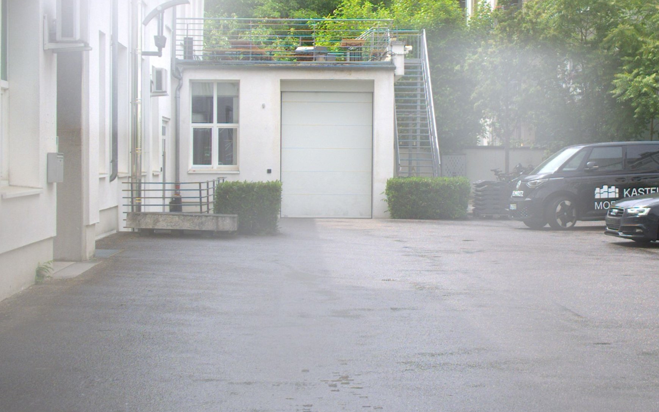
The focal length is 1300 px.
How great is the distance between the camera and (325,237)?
2204 centimetres

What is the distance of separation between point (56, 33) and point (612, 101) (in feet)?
98.9

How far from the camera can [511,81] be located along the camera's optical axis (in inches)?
1538

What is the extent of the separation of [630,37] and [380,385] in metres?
32.7

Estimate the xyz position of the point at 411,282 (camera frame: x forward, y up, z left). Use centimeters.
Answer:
(1503, -87, -95)

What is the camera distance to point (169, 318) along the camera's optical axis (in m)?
11.0

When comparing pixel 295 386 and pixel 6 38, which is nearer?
pixel 295 386

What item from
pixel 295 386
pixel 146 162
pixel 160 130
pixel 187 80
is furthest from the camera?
pixel 187 80

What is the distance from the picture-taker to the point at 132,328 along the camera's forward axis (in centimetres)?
1043

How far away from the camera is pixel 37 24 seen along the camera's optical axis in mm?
13591

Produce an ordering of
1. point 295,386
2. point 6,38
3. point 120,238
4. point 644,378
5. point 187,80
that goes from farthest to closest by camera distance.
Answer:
point 187,80, point 120,238, point 6,38, point 644,378, point 295,386

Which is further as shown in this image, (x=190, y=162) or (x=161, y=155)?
(x=190, y=162)

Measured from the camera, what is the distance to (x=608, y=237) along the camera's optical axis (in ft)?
75.5

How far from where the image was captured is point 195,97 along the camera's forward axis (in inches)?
1326

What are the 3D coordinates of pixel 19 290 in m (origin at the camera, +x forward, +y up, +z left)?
(12.44, -0.81, 2.97)

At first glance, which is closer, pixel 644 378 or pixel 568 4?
pixel 644 378

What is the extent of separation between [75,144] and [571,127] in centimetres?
2795

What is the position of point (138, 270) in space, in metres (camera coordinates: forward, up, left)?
(15.28, -0.75, 2.25)

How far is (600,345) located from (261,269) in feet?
22.9

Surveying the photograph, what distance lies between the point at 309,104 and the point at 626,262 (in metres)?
17.7

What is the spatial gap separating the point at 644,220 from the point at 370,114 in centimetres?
1319

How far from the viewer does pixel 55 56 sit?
45.7 feet

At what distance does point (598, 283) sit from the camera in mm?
14678
